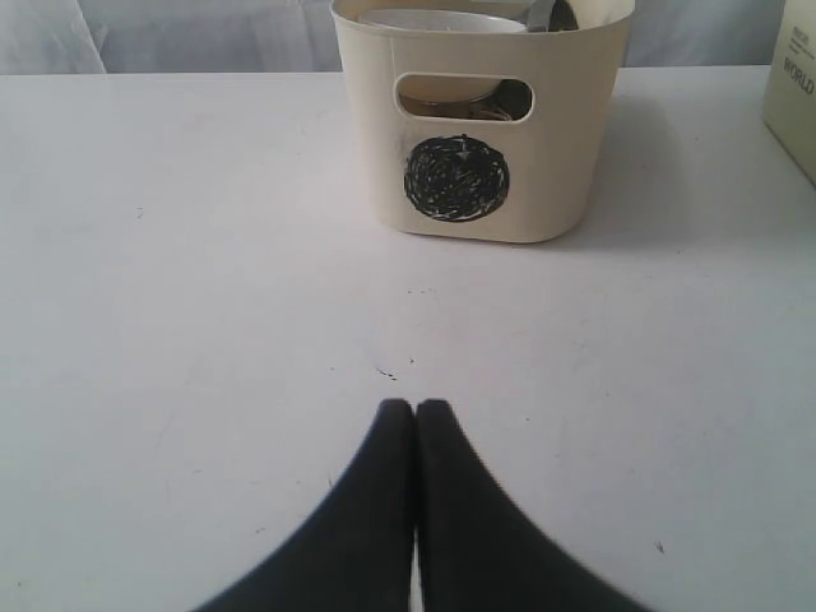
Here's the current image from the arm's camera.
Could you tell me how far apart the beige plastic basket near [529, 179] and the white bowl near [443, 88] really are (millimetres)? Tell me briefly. roughly 75 millimeters
